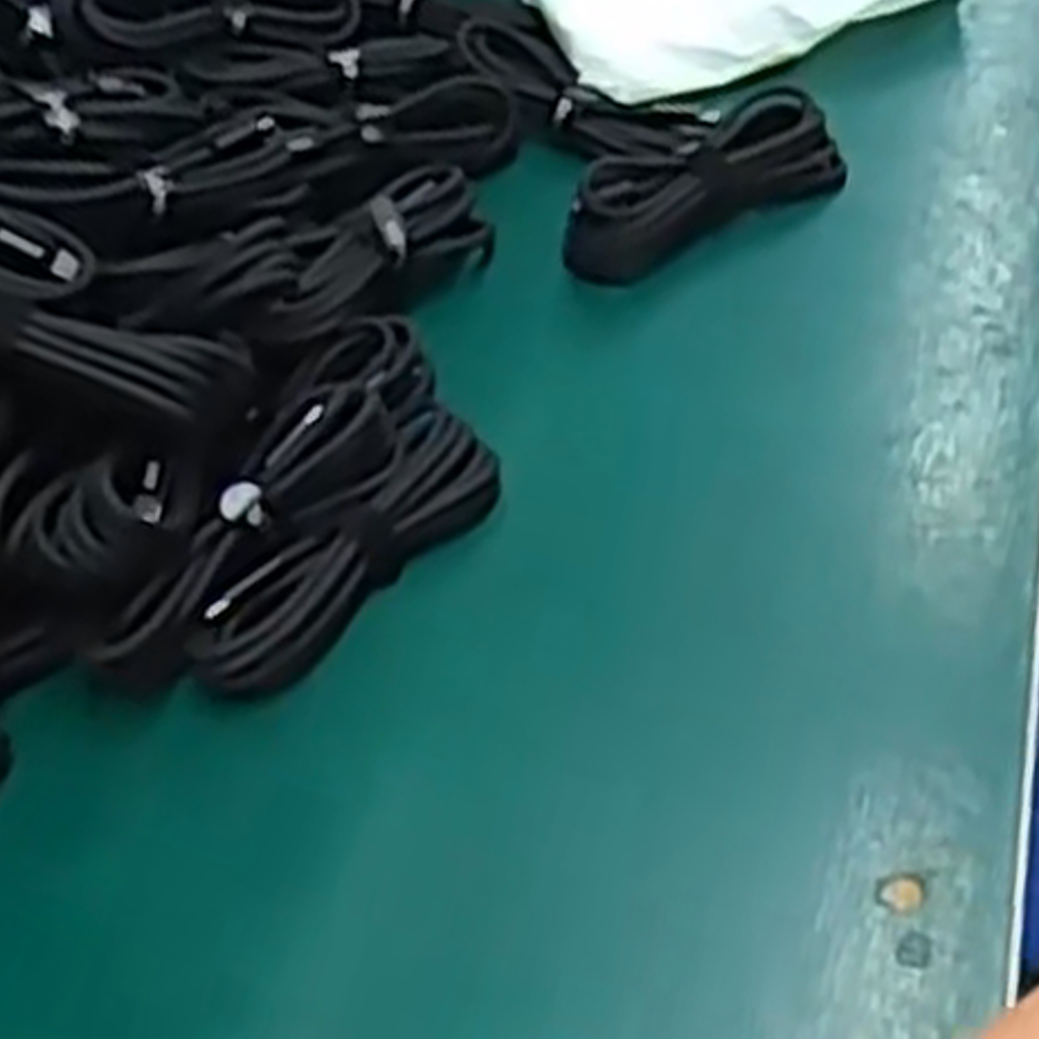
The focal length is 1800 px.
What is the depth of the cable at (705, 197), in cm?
62.8
